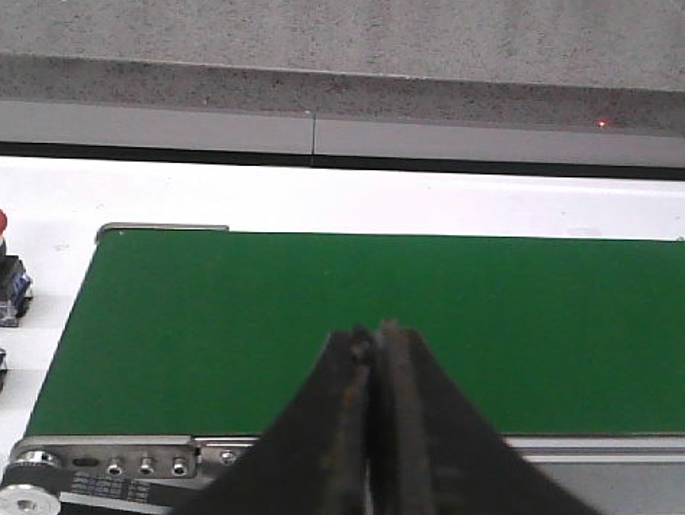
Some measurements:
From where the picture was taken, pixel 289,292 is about 41.1 centimetres away.
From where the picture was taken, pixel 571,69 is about 59.6 centimetres away.
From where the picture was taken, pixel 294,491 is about 7.1 centimetres away.
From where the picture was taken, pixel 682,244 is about 45.9 centimetres away.
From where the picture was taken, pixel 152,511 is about 32.5 centimetres away.
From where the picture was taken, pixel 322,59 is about 57.8 centimetres away.
